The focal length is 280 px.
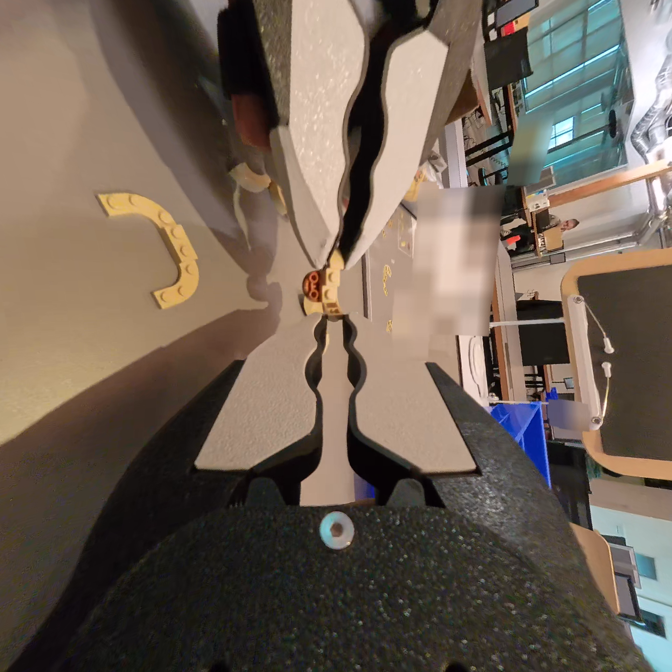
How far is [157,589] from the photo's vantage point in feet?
0.14

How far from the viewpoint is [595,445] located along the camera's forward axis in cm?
43.2

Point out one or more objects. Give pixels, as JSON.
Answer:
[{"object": "small tan brick", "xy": [331, 309]}]

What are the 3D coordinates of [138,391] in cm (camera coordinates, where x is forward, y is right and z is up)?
(11.5, -8.1, -2.3)

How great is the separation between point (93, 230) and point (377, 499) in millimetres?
234

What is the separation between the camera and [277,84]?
3.52 inches

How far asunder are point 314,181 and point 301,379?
0.246 ft

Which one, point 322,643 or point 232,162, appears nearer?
point 322,643

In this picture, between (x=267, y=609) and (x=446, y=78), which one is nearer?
(x=267, y=609)

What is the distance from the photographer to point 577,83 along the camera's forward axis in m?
4.92

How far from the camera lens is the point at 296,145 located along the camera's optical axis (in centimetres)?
9.9

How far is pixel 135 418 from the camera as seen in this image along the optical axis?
11.4 cm

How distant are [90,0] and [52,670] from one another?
20.7 centimetres

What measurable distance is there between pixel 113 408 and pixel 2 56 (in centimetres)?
12.5

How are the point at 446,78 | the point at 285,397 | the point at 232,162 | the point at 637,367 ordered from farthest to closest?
1. the point at 637,367
2. the point at 232,162
3. the point at 446,78
4. the point at 285,397

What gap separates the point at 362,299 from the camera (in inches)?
10.02

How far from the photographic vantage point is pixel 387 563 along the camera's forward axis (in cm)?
4.6

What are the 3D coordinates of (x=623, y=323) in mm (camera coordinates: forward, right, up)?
(442, 451, 20)
